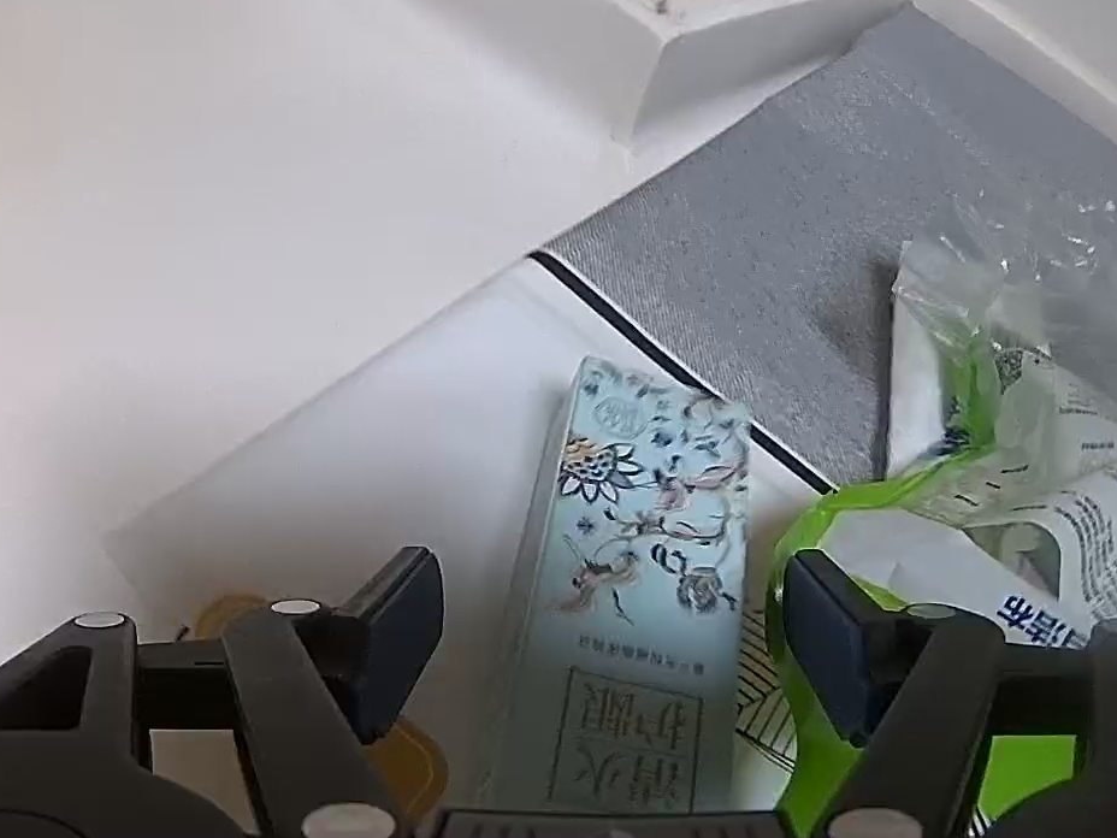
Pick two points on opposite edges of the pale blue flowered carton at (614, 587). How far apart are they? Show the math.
Actual span ≈ 4.9 cm
Opposite edges: (516, 581), (743, 597)
Span in the image = √((743 - 516)² + (597 - 581)²) = 228 px
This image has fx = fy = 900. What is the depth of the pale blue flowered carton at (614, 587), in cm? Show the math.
Distance from the camera = focal length · actual span / span in the image = 900 · 4.9 / 228 = 19.3 cm
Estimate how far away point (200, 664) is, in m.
0.091
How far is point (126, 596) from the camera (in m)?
0.174
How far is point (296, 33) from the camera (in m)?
0.331
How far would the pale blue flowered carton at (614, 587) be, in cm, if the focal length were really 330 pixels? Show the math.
Distance from the camera = focal length · actual span / span in the image = 330 · 4.9 / 228 = 7.1 cm
